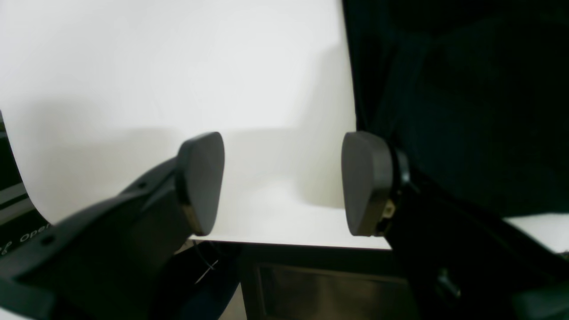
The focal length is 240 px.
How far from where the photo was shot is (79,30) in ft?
0.583

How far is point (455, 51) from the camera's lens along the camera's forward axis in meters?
0.120

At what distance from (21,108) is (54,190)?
8.5cm

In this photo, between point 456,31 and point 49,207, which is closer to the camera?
point 456,31

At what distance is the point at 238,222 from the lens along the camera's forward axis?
0.629 feet

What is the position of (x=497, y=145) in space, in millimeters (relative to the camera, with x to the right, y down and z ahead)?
(112, -9, 128)

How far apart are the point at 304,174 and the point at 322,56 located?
7.3cm

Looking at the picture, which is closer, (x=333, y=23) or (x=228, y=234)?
(x=333, y=23)

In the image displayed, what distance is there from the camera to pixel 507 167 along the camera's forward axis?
0.427ft

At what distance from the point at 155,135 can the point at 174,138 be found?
1.8 centimetres

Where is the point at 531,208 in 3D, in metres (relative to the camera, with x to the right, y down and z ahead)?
(0.135, 0.026, 0.133)

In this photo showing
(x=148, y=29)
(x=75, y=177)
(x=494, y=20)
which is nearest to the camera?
(x=494, y=20)

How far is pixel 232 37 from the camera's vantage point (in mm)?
145

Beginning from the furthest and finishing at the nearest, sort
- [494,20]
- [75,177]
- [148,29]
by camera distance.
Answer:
[75,177]
[148,29]
[494,20]

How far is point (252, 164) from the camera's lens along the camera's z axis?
0.170 meters

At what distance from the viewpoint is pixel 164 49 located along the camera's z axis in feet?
0.526

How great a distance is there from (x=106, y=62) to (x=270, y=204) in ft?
0.532

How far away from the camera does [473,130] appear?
0.130 metres

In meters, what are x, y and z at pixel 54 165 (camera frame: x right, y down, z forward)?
(-0.234, 0.003, 0.237)

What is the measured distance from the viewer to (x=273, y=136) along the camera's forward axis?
159 mm

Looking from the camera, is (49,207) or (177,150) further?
(49,207)

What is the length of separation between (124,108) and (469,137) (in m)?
0.236

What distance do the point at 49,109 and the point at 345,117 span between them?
262 millimetres
